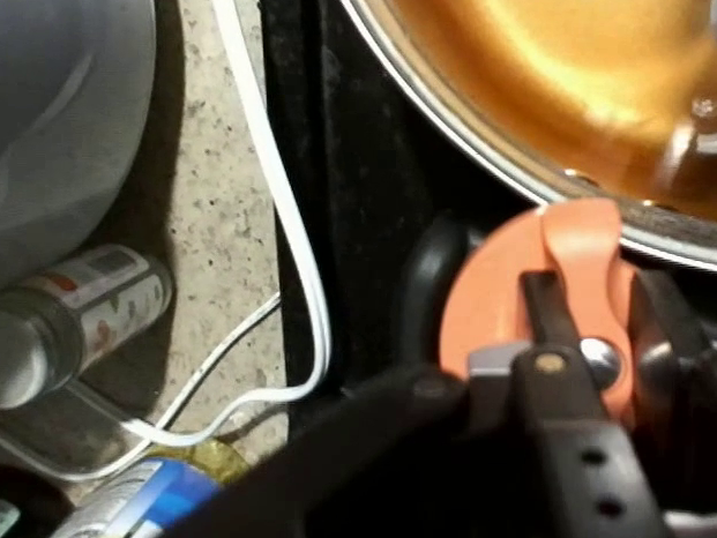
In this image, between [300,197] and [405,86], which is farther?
[300,197]

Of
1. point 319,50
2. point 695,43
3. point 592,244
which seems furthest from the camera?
point 319,50

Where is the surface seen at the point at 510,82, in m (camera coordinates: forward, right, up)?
(0.281, 0.052, 0.063)

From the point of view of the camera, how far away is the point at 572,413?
0.109m

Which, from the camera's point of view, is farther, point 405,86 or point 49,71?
point 49,71

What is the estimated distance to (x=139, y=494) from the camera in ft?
1.228

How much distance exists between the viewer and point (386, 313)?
34.6cm

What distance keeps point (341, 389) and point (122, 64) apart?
15.8 centimetres

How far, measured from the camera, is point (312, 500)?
0.098 m

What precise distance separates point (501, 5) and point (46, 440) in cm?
31.6

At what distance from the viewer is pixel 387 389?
0.120m

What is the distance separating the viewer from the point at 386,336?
348mm

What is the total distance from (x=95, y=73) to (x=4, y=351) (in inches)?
4.27

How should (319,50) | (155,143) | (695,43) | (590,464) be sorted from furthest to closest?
(155,143)
(319,50)
(695,43)
(590,464)

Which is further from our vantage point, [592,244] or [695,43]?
[695,43]

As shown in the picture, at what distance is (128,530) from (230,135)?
0.568 feet

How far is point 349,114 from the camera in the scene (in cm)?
33.3

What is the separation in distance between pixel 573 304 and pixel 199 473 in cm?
28.3

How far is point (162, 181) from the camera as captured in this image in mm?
408

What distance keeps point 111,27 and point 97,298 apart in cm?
10.8

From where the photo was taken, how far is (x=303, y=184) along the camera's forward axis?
33.8 cm

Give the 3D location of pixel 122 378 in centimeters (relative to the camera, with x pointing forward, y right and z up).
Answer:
(43.3, -11.5, -5.3)

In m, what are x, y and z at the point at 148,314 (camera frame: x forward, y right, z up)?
(0.391, -0.093, -0.020)
